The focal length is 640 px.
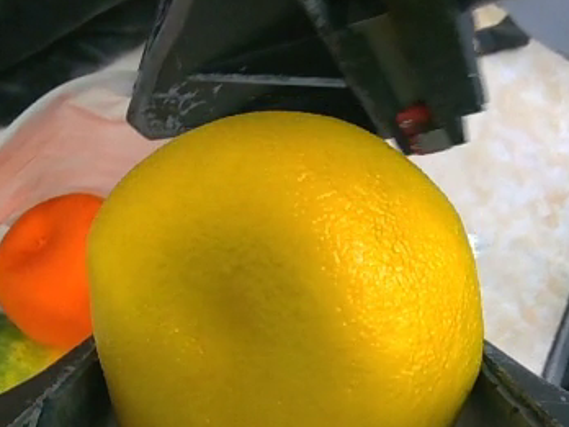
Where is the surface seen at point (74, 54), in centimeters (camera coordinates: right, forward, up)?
(-15.3, 47.3, 11.5)

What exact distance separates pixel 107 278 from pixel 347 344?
1.56 inches

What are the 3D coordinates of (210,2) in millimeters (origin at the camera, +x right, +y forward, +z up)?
(-16, 140, 45)

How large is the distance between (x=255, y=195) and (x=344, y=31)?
42mm

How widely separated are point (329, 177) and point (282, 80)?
0.212ft

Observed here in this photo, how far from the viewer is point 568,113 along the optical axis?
593 mm

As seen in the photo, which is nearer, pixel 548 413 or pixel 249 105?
pixel 548 413

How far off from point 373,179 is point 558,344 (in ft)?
1.394

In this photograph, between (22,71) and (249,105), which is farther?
(22,71)

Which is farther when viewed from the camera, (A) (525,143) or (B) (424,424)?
(A) (525,143)

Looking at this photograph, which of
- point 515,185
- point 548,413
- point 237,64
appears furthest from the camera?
point 515,185

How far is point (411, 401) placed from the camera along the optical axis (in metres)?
0.097

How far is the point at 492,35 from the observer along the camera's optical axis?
613 millimetres

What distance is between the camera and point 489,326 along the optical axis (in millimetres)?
464

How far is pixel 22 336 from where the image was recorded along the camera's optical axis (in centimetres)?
32.3

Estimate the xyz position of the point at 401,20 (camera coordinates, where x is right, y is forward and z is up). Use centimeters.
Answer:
(2.0, 11.3, 3.3)

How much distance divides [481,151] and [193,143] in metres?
0.478

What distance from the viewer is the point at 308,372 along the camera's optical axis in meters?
0.094

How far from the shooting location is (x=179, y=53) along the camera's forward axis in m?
0.156

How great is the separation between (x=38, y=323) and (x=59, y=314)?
0.48 inches

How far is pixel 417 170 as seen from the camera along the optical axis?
109mm

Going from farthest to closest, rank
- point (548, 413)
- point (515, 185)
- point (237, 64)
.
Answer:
point (515, 185) > point (237, 64) > point (548, 413)

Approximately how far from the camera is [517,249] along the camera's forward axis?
50.4 centimetres
